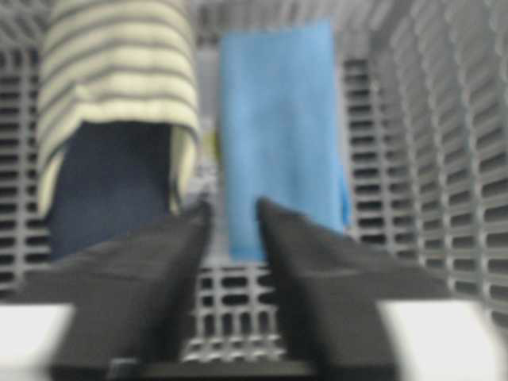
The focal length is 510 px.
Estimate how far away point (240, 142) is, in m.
0.326
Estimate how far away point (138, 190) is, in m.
0.350
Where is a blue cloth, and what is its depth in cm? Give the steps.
Pixel: (279, 132)
Opposite edges: (222, 147), (338, 136)
Size in pixels = sqrt((338 - 222)**2 + (147 - 136)**2) = 117 px
True size ~ 7.5 cm
Depth = focal length * true size / size in pixels = 510 * 7.5 / 117 = 32.7 cm
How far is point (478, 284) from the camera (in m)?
0.321
